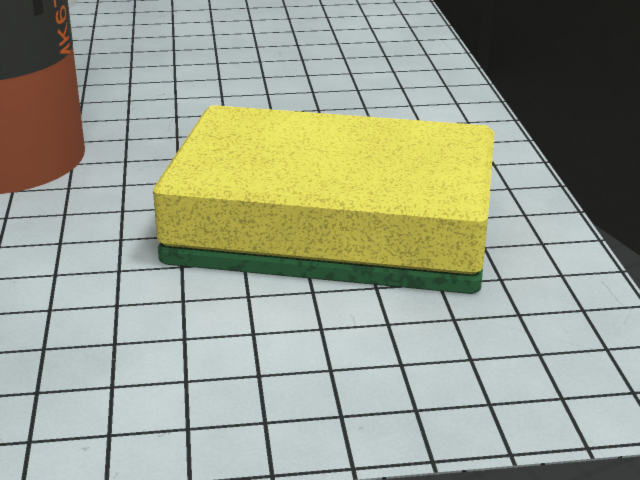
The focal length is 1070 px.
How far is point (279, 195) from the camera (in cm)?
30.2
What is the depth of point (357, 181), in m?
0.310
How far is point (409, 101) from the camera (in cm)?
42.8
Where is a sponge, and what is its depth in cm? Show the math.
Position in the image: (329, 198)
Edge pixels: (157, 183), (488, 210)
Span in the image = √((488 - 157)² + (210 - 183)²) = 332 px
True span ≈ 9.5 cm
Depth = focal length · true span / span in the image = 1070 · 9.5 / 332 = 30.6 cm
